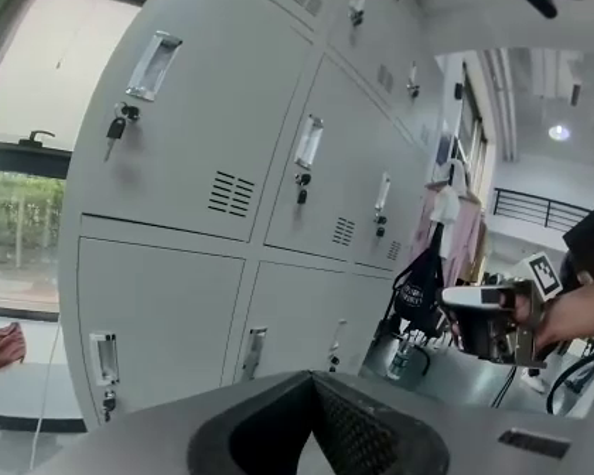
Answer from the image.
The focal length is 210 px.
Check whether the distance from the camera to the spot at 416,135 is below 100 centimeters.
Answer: Yes
